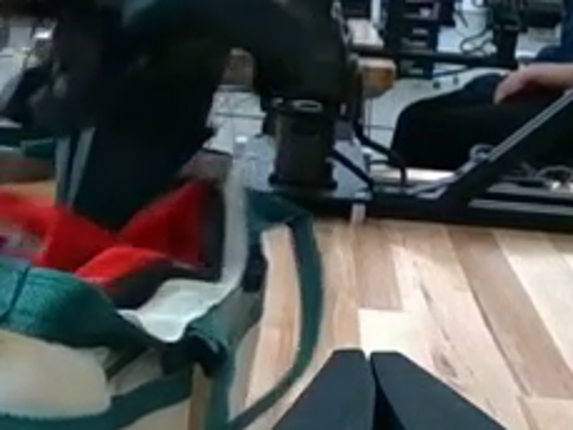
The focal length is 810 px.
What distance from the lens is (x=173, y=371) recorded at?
0.25 m

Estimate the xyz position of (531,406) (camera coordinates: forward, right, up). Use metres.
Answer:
(0.464, 0.143, -0.112)

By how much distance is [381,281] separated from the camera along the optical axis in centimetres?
62.6

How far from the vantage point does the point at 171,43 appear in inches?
11.60

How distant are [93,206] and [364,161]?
531 mm

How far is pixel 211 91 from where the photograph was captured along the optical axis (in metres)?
0.32

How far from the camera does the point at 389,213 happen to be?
77.2 centimetres

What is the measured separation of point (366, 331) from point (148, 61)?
293mm

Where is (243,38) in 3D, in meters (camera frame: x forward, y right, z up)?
(0.279, -0.014, 0.059)

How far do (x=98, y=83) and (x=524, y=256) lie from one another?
1.620ft

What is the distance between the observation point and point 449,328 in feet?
1.82

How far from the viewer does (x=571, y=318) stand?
584mm

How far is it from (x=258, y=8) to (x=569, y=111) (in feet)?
1.73

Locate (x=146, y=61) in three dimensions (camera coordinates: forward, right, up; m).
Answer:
(0.304, -0.052, 0.056)

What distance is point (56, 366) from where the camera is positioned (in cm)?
23.1

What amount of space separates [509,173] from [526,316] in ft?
0.71

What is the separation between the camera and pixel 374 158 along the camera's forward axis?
0.84 metres
